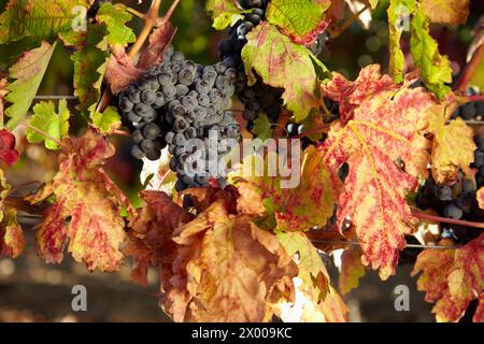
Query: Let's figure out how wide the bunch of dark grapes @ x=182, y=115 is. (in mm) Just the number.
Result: 105
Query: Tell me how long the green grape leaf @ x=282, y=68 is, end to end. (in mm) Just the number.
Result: 98
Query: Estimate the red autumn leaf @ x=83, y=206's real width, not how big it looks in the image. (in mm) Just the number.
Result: 101
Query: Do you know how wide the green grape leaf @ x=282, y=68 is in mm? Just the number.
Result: 66
